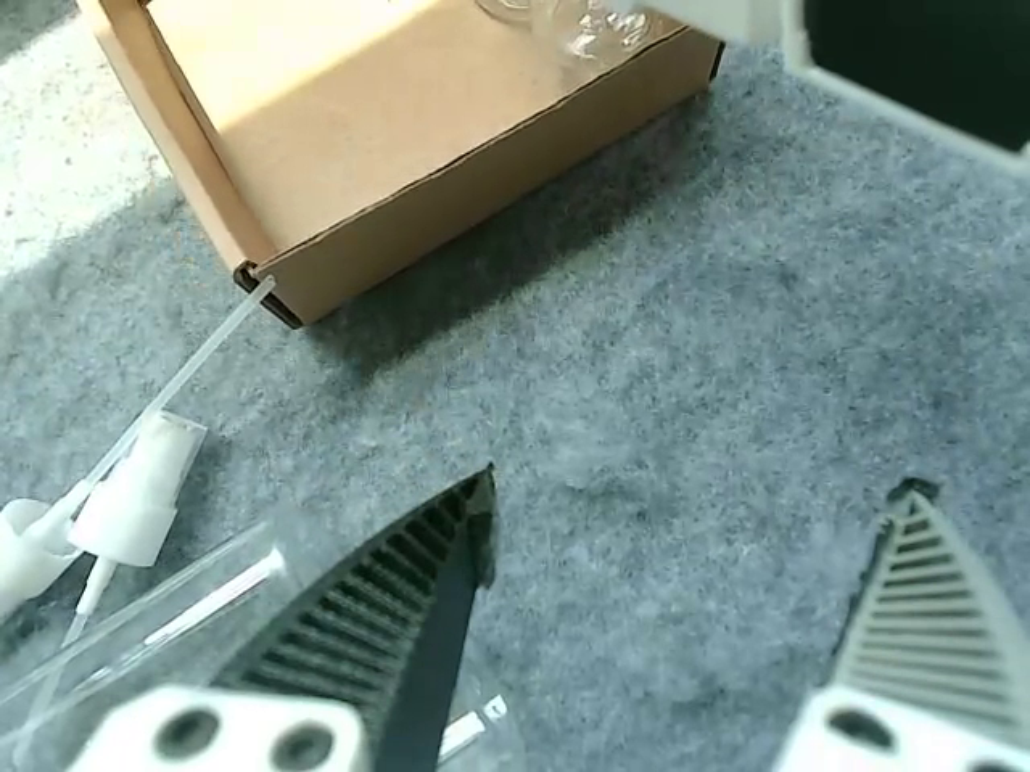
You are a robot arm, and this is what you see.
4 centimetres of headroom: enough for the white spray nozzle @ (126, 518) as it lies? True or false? True
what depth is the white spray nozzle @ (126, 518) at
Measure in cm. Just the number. 19.2
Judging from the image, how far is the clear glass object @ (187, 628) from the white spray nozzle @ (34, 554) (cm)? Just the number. 4.4
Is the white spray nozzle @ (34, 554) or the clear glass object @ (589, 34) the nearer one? white spray nozzle
